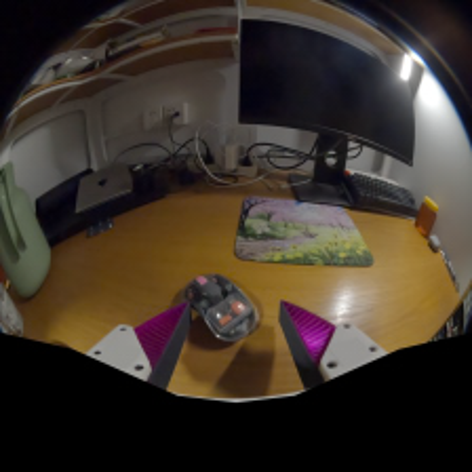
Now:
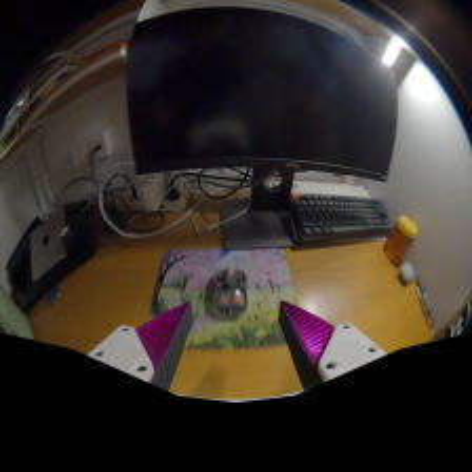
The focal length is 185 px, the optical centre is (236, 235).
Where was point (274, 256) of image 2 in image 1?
[338, 210]
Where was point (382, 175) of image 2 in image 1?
[409, 160]
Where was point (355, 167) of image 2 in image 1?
[390, 149]
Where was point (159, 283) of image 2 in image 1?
[243, 215]
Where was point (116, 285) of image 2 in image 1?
[196, 215]
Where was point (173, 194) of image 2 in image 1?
[247, 162]
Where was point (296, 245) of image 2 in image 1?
[351, 207]
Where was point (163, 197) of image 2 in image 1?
[238, 162]
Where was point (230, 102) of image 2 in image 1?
[313, 88]
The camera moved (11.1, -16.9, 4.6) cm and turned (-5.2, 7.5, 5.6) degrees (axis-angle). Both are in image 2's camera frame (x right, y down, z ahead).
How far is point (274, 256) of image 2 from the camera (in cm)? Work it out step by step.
Match in image 1: (338, 210)
Lens distortion: too large to triangulate
Depth: about 39.1 cm
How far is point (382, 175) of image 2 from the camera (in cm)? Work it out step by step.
Match in image 1: (409, 160)
Lens distortion: too large to triangulate
Depth: about 31.9 cm
